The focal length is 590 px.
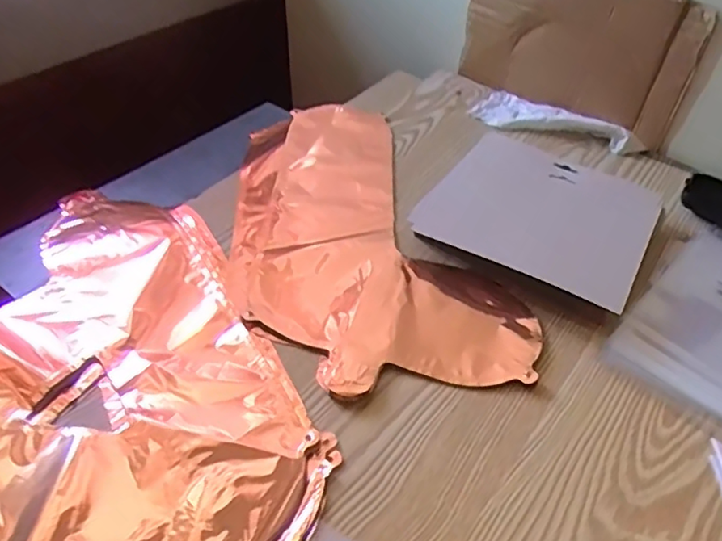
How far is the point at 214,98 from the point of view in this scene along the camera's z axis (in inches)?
38.03

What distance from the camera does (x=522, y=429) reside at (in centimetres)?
43.5

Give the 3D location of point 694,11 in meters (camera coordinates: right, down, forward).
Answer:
(0.351, -0.273, 0.615)

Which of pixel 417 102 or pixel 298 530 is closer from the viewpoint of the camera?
pixel 298 530

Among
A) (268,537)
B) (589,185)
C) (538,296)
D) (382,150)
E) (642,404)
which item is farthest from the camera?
(382,150)

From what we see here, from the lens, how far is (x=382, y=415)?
441 millimetres

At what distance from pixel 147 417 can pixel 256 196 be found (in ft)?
0.894

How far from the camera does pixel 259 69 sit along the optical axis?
1.056 metres

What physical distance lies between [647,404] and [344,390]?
234 mm

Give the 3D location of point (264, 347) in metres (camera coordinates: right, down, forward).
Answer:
(-0.078, 0.063, 0.482)

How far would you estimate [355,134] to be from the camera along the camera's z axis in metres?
0.724

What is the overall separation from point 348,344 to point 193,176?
0.406m

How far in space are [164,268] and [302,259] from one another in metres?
0.126

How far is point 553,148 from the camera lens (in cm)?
72.2

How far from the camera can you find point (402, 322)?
0.503 m

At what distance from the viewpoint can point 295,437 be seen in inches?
16.41

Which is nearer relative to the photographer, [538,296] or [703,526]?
[703,526]

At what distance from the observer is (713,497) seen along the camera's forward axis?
0.400 meters

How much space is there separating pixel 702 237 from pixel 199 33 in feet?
2.503

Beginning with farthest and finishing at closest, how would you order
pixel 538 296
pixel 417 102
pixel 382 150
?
pixel 417 102 > pixel 382 150 > pixel 538 296

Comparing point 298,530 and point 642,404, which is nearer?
point 298,530

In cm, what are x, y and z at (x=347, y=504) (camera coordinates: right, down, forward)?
(-0.9, 15.5, 39.0)

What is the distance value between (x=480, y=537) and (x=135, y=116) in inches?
29.28
